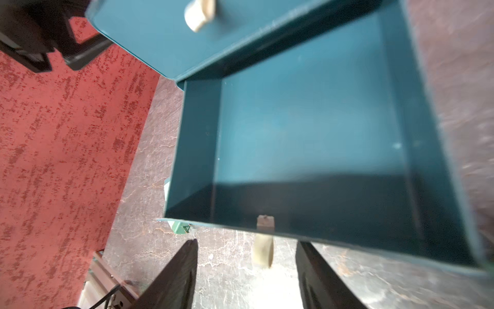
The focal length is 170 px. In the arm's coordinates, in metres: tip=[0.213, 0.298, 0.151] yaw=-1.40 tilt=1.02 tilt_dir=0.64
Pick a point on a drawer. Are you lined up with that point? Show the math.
Drawer: pixel (309, 138)
Where the gripper would land if it went straight down: (266, 247)
Gap right in the image ≈ 0.030 m
Gap up in the image ≈ 0.077 m
Image right, in the arm's axes = (cos(yaw), sin(yaw)) = (cos(-1.40), sin(-1.40)) = (0.170, -0.985)
Image up, in the arm's axes = (-sin(yaw), cos(yaw)) = (0.985, 0.170)
Move = gap right × image right + gap up × image up = 0.030 × (0.170, -0.985) + 0.077 × (0.985, 0.170) = (0.081, -0.016) m
Target = tip + move = (0.213, 0.298) + (0.081, -0.016) = (0.294, 0.282) m
Distance to move = √(0.081² + (-0.016)²) = 0.083 m
Lined up (within 0.02 m)? 0.083 ≥ 0.02, so no
